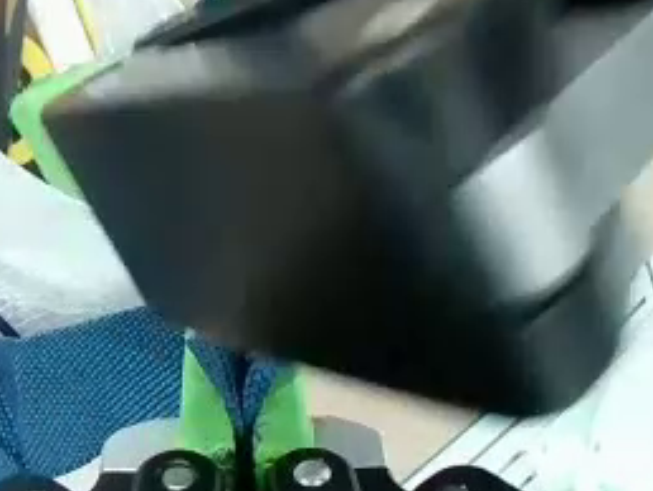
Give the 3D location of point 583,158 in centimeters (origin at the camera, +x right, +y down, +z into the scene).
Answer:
(2.0, -0.6, 6.8)

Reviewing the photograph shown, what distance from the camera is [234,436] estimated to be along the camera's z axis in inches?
4.93

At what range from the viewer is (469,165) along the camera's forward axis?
6.4cm

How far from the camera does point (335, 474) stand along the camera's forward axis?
0.362 feet

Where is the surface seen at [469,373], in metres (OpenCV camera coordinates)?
(0.011, 0.010, 0.071)

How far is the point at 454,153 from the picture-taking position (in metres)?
0.063

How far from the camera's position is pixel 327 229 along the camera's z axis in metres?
0.069

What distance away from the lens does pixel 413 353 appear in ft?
0.239

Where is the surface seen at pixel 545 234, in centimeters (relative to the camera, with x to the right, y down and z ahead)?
(1.6, -0.1, 6.7)

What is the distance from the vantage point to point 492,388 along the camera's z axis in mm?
71

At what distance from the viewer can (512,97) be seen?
6.4 cm

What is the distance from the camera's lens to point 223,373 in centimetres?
13.0
